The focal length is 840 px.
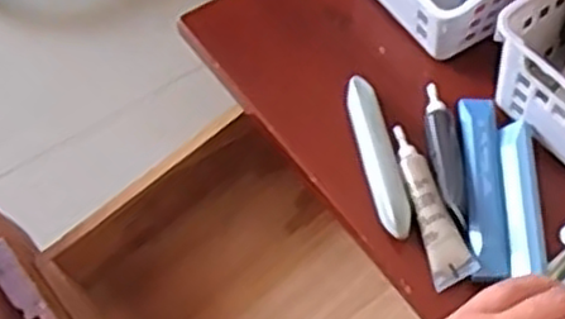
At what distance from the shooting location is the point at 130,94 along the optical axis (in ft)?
3.94

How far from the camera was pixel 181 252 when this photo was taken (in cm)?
65.2

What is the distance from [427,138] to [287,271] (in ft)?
0.57

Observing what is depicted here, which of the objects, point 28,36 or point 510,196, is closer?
point 510,196

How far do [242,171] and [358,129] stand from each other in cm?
16.7

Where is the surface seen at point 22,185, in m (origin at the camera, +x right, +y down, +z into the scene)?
(-0.356, 0.035, 1.173)

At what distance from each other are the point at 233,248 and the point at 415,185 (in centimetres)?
19.2

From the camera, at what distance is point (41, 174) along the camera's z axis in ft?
3.87

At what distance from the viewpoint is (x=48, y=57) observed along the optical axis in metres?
1.48

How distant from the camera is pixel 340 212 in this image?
52.3cm

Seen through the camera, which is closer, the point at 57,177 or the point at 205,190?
the point at 205,190

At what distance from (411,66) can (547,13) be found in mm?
101

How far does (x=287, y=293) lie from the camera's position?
2.067 feet

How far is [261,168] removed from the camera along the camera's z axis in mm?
679

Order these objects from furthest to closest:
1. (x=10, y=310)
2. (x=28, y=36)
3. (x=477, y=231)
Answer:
1. (x=28, y=36)
2. (x=10, y=310)
3. (x=477, y=231)

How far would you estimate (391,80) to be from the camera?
0.57 m

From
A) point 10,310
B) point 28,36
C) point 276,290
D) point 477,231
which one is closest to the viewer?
point 477,231

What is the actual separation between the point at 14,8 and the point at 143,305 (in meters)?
0.90

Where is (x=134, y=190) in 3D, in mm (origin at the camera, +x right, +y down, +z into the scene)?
(-107, 22, 619)

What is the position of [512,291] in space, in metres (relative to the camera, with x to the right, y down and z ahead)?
(0.111, 0.064, 0.404)

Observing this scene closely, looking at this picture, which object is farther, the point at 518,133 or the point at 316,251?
the point at 316,251

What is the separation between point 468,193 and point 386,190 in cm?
5.0

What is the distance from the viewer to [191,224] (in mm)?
665
